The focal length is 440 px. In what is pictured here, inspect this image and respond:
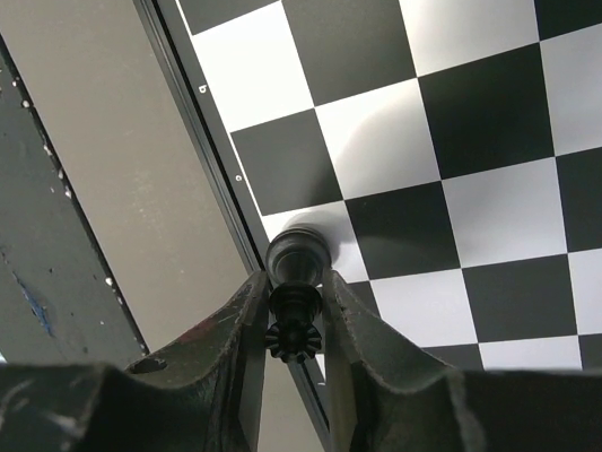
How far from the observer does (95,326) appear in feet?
0.874

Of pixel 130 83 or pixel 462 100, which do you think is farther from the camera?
pixel 130 83

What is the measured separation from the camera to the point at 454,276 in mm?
165

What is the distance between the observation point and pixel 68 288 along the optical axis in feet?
0.845

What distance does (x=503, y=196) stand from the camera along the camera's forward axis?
0.482ft

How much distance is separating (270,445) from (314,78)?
227 mm

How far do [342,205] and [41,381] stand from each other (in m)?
0.138

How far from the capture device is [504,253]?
0.511 ft

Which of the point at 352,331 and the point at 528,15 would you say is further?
the point at 528,15

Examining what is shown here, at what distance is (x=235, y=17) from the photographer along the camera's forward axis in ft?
0.480

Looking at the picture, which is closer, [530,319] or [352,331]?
[352,331]

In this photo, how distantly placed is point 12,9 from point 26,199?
9.4cm

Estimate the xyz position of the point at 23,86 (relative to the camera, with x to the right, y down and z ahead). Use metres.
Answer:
(-0.130, -0.066, 0.206)

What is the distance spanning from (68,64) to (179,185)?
7.1cm

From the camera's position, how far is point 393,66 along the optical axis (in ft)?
0.455

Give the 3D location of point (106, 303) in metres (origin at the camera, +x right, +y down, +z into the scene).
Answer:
(-0.112, 0.044, 0.256)

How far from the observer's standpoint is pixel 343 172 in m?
0.159
